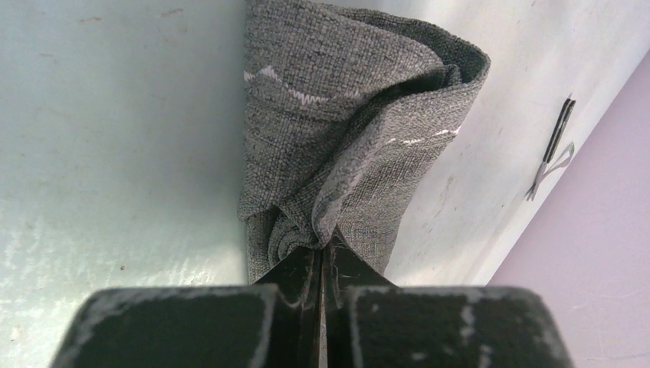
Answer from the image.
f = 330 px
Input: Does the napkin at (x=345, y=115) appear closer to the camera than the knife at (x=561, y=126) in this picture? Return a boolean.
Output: True
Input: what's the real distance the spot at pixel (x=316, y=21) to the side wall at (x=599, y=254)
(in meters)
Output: Around 0.846 m
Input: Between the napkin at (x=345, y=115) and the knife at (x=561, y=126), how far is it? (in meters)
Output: Around 0.435 m
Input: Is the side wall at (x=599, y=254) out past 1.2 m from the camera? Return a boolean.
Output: False
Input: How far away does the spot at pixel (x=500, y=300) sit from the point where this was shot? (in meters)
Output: Around 0.033 m
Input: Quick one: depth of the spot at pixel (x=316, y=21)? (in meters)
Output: Around 0.083 m
